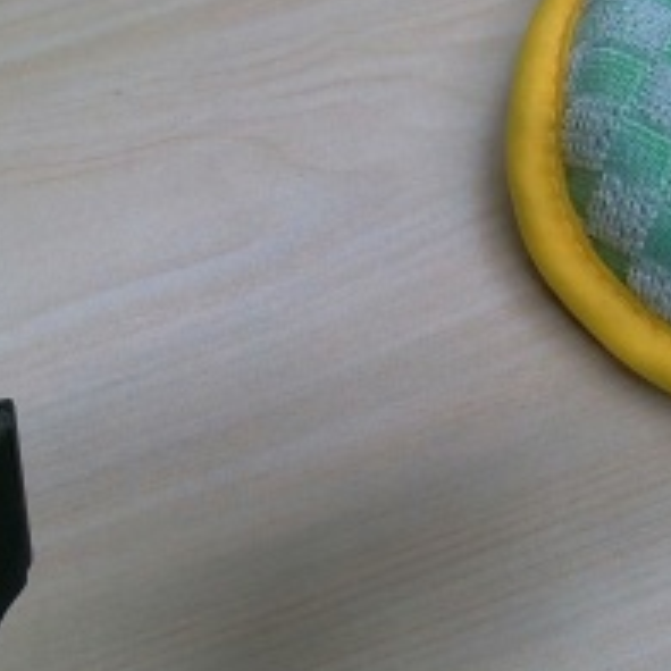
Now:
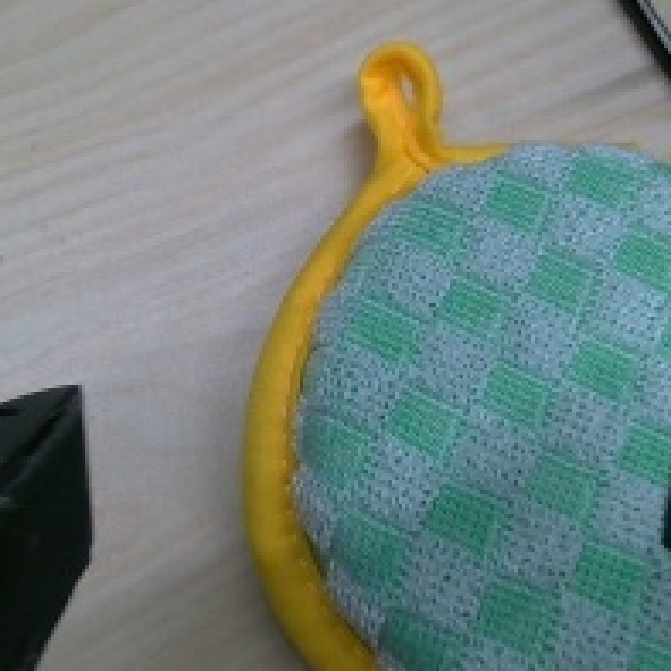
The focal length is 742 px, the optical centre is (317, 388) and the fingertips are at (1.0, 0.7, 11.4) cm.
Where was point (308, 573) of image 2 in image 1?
[565, 212]
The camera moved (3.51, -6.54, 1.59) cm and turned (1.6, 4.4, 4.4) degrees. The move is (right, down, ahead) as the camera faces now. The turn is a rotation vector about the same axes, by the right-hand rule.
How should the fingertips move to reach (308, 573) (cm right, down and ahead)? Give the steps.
Same point in image 1: (565, 212)
Lens distortion: small
Corrected for the turn = (565, 212) rotated by (-1.6, -4.4, -4.4) degrees = (489, 221)
Parallax in y = 221 - 573 = -352 px
Pixels from centre = 221 - 388 = -167 px
Depth = (focal length * move down - pixels from centre * move ahead) / parallax = (742 * (-6.54) - (-167) * 1.59) / (-352) = (-4852.68 - (-265.53)) / (-352) = -4587.15 / (-352) = 13.0 cm
Right of the camera = (x - centre x) * depth / focal length = (308 - 317) * 13.0 / 742 = -0.2 cm
Down from the camera = (y - centre y) * depth / focal length = (573 - 388) * 13.0 / 742 = 3.2 cm
Offset = (right, down, depth) - fingertips = (-0.2, 3.2, 13.0) - (1.0, 0.7, 11.4) = (-1.2, 2.5, 1.6) cm
Between the fingers? no
